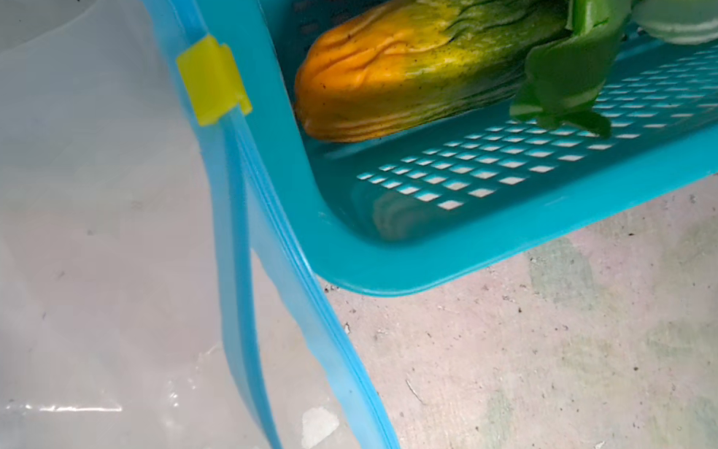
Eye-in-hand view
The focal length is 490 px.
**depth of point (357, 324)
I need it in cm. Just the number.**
23.6

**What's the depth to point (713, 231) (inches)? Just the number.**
11.8

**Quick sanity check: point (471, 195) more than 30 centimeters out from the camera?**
No.

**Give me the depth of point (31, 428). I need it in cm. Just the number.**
19.1

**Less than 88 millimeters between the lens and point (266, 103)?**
No.

